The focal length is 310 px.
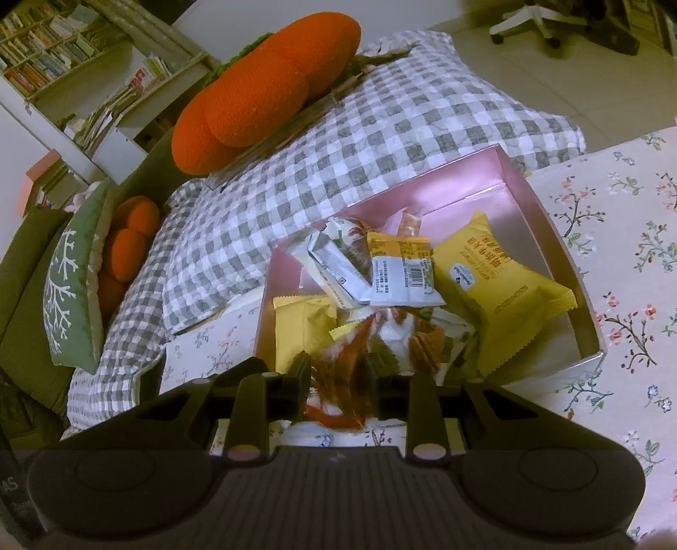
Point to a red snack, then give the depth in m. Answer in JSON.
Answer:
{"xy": [339, 398], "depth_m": 0.130}

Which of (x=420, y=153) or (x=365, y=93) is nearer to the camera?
(x=420, y=153)

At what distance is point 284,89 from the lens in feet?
1.03

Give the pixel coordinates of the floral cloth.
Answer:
(614,212)

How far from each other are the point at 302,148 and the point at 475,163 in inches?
8.20

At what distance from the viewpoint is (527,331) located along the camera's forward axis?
154 millimetres

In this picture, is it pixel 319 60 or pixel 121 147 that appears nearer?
pixel 319 60

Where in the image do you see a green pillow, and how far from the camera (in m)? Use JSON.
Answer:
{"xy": [72, 288], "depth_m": 0.431}

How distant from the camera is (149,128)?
1.31 meters

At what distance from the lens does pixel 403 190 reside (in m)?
0.27

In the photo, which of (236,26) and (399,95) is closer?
(399,95)

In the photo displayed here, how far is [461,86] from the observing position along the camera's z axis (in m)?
0.27

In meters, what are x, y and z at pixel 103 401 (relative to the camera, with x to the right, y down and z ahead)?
(-0.359, 0.177, 0.367)

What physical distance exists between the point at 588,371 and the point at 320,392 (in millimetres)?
146

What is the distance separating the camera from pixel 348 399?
0.13 metres

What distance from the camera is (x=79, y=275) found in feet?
1.44

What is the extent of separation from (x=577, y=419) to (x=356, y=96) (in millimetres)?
430

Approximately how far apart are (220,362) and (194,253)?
0.15 metres

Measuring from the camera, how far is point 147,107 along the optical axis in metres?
1.03

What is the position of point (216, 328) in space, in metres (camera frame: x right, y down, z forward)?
(-0.156, 0.053, 0.392)
